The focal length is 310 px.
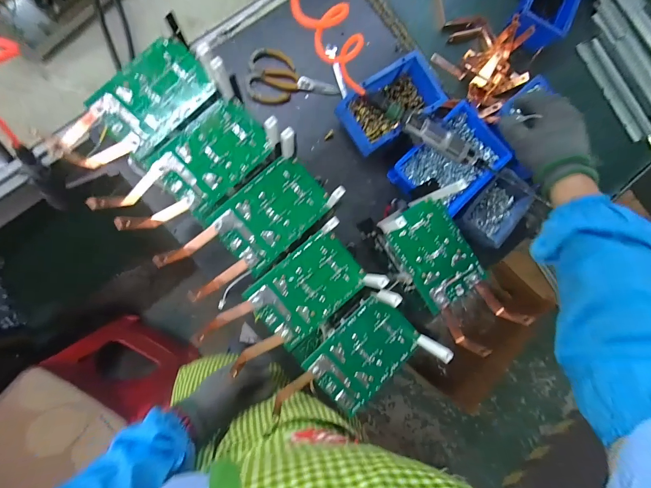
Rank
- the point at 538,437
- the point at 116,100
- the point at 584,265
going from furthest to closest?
the point at 538,437 → the point at 116,100 → the point at 584,265

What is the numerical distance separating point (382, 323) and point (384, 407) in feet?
3.429

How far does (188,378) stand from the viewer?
657 millimetres

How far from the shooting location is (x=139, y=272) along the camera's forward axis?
1.230 metres

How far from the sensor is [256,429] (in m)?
0.443

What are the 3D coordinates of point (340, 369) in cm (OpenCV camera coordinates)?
(2.3, 19.2, 47.9)

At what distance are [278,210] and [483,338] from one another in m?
1.083

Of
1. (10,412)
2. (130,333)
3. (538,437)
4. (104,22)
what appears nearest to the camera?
(104,22)

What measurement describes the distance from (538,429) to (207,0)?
6.087 ft

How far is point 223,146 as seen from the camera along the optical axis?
0.473 metres

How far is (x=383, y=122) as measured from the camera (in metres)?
0.614

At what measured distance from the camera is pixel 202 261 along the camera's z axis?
1.894ft

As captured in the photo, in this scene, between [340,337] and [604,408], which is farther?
[340,337]

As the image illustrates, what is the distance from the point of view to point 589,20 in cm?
68.9

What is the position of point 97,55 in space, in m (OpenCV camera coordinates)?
(-0.414, -0.342, 0.567)

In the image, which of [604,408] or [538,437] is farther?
[538,437]

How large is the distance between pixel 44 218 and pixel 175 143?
1.023 metres

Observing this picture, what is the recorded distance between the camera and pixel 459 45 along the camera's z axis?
0.658 metres

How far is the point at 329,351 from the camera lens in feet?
1.573

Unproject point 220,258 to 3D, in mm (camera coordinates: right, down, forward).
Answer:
(-196, 27, 585)

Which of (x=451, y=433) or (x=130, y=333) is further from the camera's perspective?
(x=451, y=433)

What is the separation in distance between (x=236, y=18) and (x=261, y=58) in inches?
3.95

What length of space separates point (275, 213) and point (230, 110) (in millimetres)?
170
